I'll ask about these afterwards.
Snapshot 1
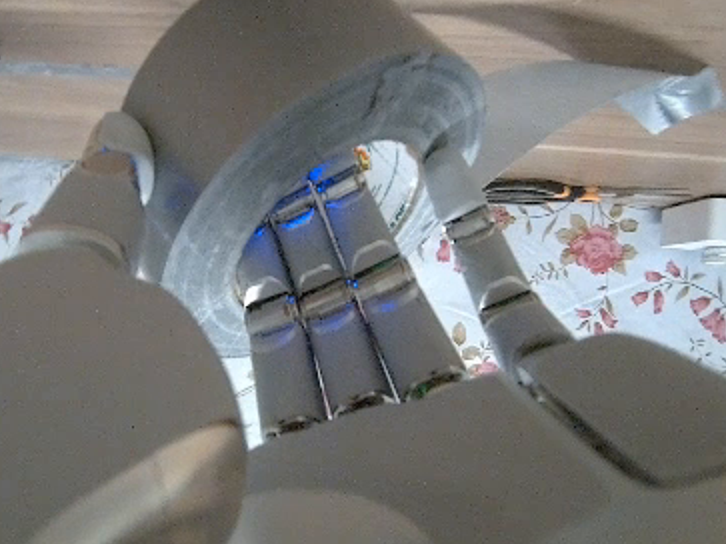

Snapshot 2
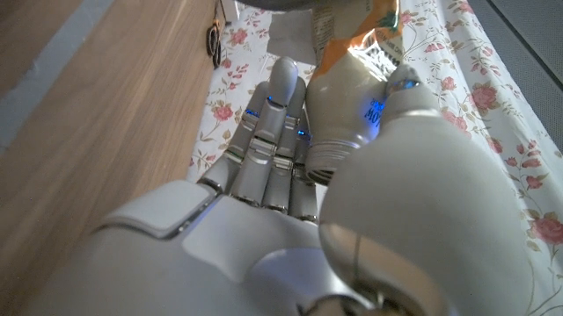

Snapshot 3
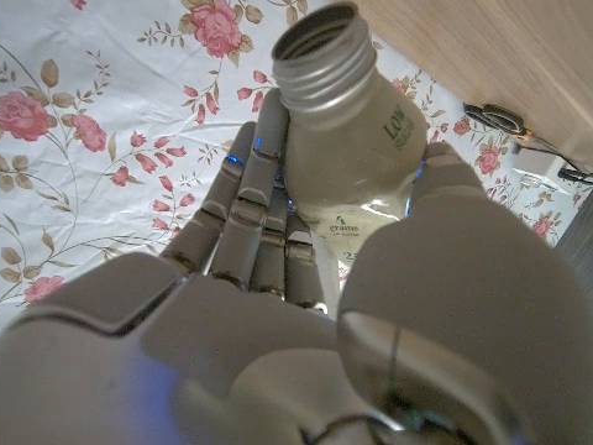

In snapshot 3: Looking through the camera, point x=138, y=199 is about 36.3 cm away.
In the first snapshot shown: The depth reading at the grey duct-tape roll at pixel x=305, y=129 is 10.0 cm.
